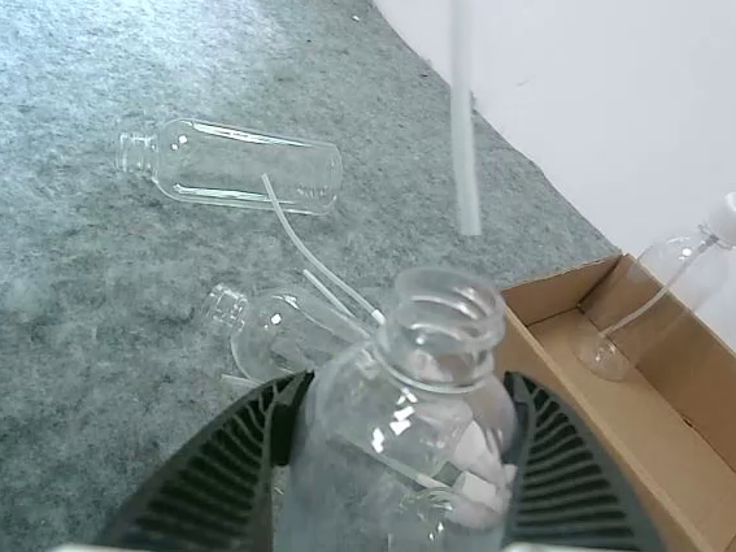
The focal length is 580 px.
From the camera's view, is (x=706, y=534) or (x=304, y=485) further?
(x=706, y=534)

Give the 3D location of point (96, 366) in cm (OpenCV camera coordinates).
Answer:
(-10.1, 3.4, 22.4)

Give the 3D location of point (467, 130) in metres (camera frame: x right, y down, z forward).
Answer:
(0.091, -0.133, 0.529)

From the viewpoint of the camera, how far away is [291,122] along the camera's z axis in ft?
1.34

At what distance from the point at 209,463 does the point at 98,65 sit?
0.34 m

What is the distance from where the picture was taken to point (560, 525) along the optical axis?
3.38 inches

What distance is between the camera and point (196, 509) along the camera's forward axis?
0.282ft

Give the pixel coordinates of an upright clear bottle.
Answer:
(405, 434)

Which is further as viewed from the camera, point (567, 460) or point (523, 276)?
point (523, 276)

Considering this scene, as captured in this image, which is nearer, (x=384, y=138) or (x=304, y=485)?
(x=304, y=485)

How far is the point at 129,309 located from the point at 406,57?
1.466ft

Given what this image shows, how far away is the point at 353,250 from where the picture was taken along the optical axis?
33.7 cm

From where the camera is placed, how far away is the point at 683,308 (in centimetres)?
32.2

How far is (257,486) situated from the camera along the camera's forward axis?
0.310 feet

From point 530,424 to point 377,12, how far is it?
0.63 metres

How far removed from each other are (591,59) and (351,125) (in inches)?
8.49

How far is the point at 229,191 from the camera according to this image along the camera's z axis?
32.8 cm

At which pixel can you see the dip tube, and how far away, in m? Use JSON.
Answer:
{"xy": [464, 112], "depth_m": 0.555}

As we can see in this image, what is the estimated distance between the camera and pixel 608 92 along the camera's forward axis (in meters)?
0.48
